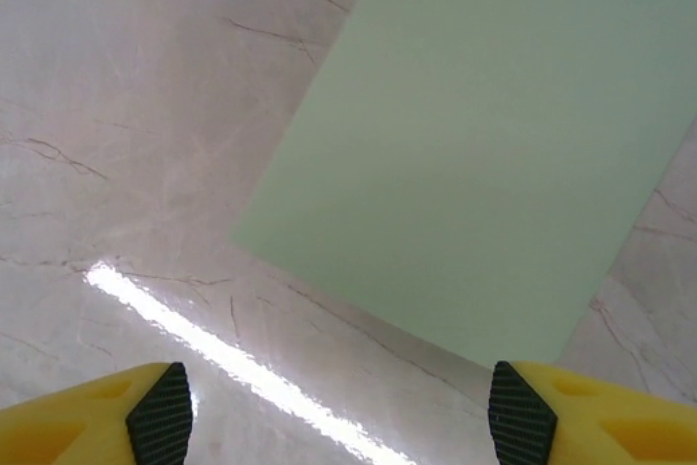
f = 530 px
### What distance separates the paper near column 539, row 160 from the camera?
4.9 inches

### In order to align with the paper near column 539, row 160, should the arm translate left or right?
Right

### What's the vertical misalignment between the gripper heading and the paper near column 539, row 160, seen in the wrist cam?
0.9 inches up

